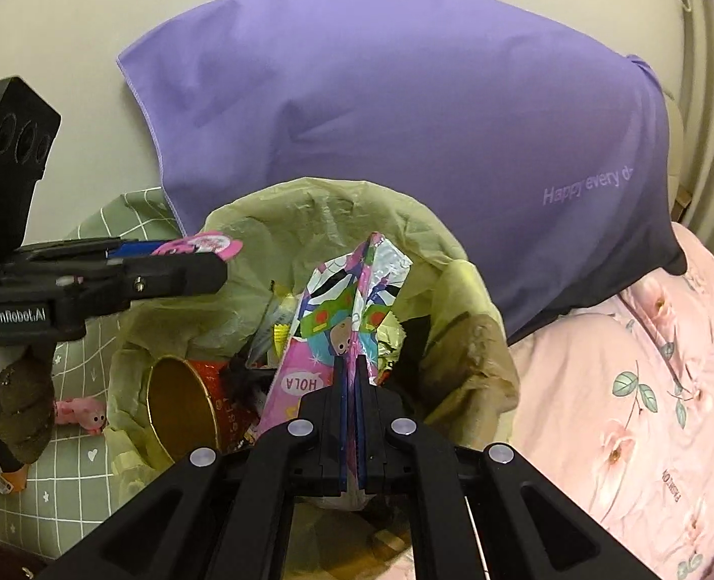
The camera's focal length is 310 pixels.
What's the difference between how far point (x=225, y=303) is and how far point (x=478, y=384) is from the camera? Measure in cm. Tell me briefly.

By about 10.5 cm.

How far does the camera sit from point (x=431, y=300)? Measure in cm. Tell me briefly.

Looks like 15.4 cm.

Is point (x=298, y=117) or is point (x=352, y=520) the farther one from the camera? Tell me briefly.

Point (x=298, y=117) is further.

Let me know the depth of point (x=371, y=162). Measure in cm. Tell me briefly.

Estimated at 25.2 cm.

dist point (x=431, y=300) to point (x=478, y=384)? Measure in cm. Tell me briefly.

I'd say 5.7 cm.

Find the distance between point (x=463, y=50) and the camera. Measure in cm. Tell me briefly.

Somewhere near 23.0 cm.

